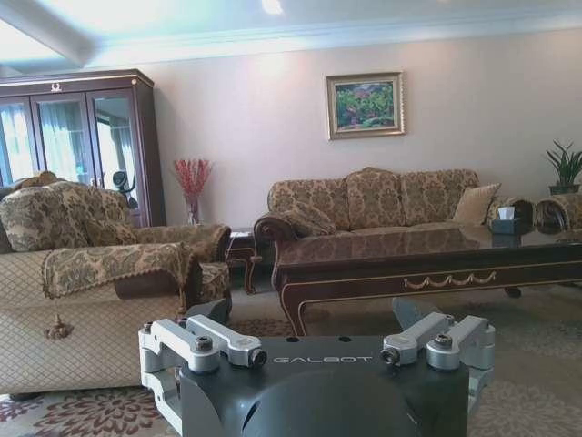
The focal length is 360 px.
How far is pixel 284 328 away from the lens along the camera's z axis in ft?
7.334

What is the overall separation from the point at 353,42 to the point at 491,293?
2.710 m

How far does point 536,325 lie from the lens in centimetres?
199.4

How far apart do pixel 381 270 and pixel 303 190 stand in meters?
1.849

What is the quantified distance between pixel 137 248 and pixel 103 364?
0.548m

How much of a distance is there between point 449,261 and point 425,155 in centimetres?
227.2

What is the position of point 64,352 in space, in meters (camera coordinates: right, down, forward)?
(-0.988, 0.557, 1.534)

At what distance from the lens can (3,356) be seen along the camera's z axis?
1530mm

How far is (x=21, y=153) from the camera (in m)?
3.326

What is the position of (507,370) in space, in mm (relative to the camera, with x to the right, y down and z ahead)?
(947, 643, 1564)

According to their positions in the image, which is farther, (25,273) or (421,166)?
(421,166)

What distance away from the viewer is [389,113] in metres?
3.690

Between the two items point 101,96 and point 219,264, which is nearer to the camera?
point 219,264

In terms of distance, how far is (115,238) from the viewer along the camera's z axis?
191.6 cm

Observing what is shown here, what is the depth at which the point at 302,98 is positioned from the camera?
367.9 centimetres

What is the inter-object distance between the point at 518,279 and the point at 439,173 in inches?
75.60

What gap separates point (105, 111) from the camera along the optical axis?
3319 millimetres

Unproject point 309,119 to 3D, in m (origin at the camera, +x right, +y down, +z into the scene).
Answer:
(0.175, -1.075, 3.699)

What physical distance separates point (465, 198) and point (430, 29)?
1.790 meters

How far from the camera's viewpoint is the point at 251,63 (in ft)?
11.952

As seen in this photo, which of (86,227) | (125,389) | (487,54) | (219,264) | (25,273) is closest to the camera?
(25,273)

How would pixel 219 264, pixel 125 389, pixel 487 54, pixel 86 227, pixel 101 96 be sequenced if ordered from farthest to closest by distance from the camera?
pixel 487 54 > pixel 101 96 > pixel 219 264 > pixel 86 227 > pixel 125 389

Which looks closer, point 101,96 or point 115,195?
point 115,195
